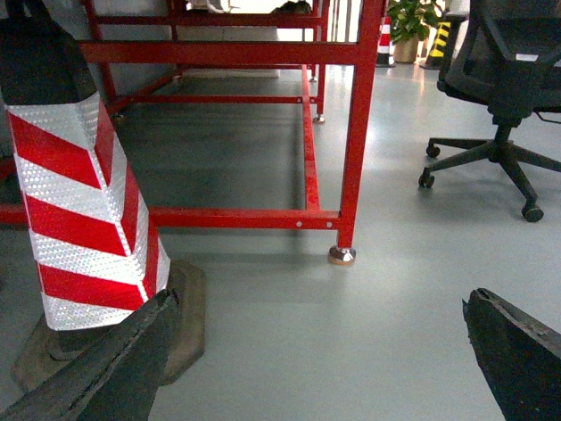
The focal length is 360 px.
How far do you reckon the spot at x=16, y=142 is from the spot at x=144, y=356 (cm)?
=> Approximately 61.9 centimeters
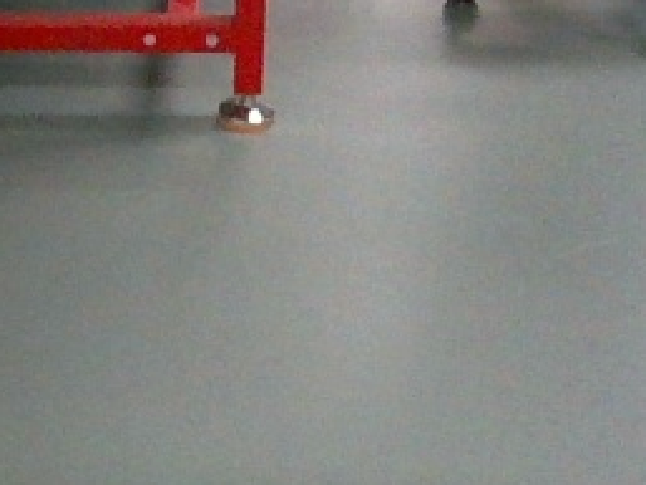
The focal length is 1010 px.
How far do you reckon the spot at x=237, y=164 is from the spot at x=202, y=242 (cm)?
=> Approximately 19.3 centimeters
